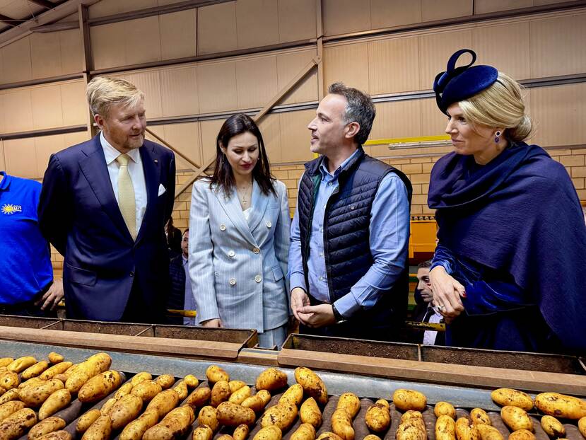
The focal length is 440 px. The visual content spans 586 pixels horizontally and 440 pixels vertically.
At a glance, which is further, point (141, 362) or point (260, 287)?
point (260, 287)

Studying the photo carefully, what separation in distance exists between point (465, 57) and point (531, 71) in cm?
83

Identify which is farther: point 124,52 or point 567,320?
point 124,52

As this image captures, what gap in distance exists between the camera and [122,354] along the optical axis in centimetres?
138

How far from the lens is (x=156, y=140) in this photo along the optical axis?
7.65 metres

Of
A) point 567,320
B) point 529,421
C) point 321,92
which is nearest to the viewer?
point 529,421

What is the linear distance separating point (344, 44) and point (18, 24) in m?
6.09

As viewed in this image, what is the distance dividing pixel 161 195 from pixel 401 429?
1.55 metres

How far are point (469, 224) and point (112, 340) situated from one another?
1.24 metres

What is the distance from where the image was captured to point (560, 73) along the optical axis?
553 centimetres

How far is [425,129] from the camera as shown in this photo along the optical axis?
20.0ft

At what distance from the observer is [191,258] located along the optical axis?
205cm

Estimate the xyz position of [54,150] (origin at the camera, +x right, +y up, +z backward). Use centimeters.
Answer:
(-436, 127, -801)

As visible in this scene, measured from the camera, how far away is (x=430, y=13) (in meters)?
5.90

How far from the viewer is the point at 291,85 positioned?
6.51 meters

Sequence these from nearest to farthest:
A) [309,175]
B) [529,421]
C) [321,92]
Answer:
[529,421] → [309,175] → [321,92]

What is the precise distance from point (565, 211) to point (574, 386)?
1.67 ft

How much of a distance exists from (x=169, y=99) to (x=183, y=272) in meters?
4.34

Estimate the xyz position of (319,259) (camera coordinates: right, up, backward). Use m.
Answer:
(0.11, -0.17, -1.87)

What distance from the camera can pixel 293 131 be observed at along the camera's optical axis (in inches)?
266

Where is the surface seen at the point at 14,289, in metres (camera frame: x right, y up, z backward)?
(-1.43, -0.36, -2.25)

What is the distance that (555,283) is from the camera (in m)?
1.29
